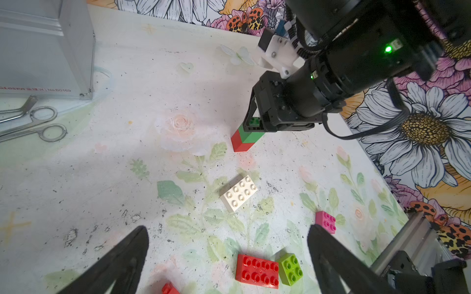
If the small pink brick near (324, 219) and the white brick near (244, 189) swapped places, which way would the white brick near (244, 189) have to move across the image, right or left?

right

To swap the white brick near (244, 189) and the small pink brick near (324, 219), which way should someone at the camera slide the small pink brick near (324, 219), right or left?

left

